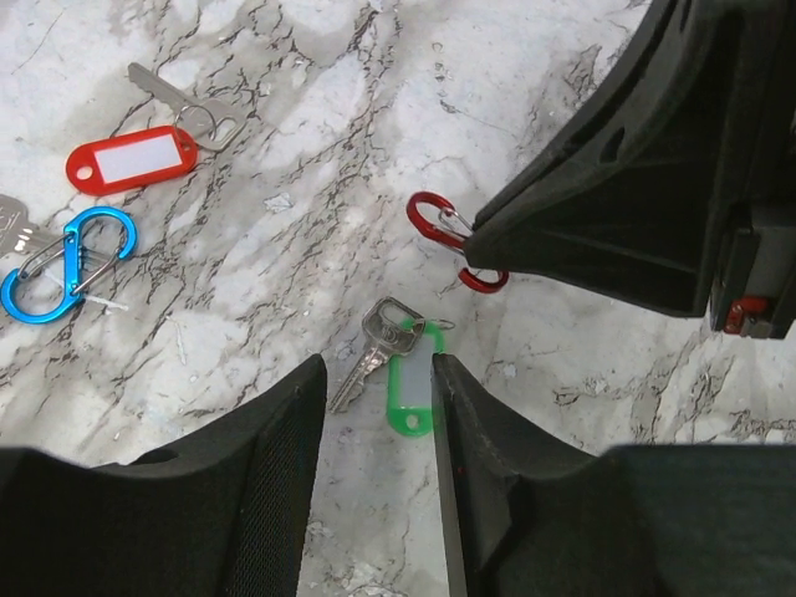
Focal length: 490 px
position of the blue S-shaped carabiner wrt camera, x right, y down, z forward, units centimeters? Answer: -12.0, -2.7, 17.6
